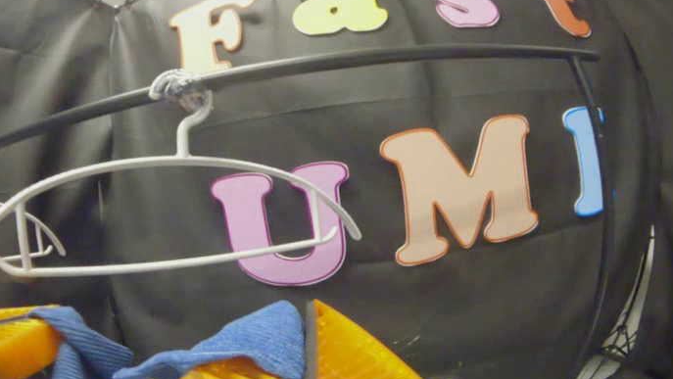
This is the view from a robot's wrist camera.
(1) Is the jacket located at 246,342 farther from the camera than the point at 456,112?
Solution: no
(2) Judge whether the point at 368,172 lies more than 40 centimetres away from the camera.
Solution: yes
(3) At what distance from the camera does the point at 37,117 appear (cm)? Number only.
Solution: 42.6
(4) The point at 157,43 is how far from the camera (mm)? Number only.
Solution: 676
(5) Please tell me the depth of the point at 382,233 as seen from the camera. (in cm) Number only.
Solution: 63.4
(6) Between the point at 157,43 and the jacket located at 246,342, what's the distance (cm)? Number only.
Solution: 91.2
